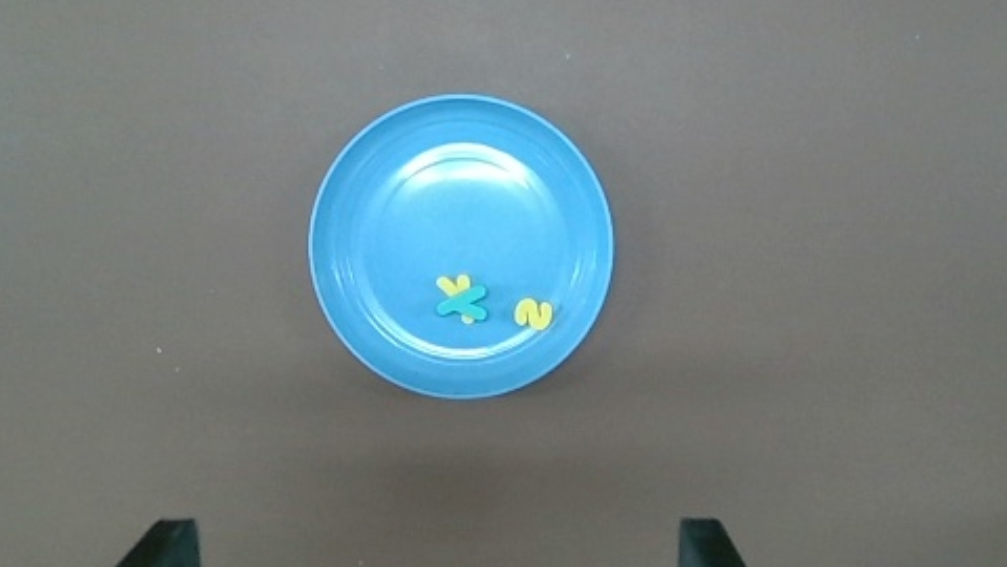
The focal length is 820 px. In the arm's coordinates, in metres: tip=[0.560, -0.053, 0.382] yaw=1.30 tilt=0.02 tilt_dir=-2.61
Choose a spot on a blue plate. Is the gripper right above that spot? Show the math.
Blue plate: at (460, 225)
Where the gripper would land: (489, 282)
Gap right in the picture ≈ -0.018 m
Gap up in the picture ≈ 0.039 m
Picture right, in the arm's axes = (cos(yaw), sin(yaw)) = (cos(1.30), sin(1.30)) = (0.267, 0.964)
Picture up, in the arm's axes = (-sin(yaw), cos(yaw)) = (-0.964, 0.267)
Move = gap right × picture right + gap up × picture up = -0.018 × (0.267, 0.964) + 0.039 × (-0.964, 0.267) = (-0.042, -0.007) m
New position = tip + move = (0.560, -0.053) + (-0.042, -0.007) = (0.518, -0.060) m
Distance to move = √((-0.042)² + (-0.007)²) = 0.043 m
Lined up (within 0.02 m)? 0.043 ≥ 0.02, so no
